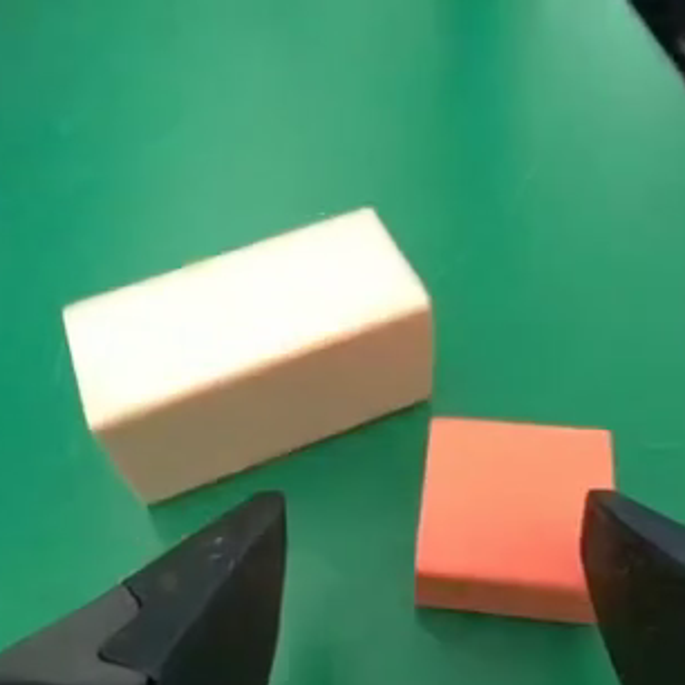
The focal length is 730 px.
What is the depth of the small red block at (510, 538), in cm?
11.9
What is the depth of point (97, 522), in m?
0.137
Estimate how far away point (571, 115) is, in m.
0.201
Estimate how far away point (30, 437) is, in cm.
15.0
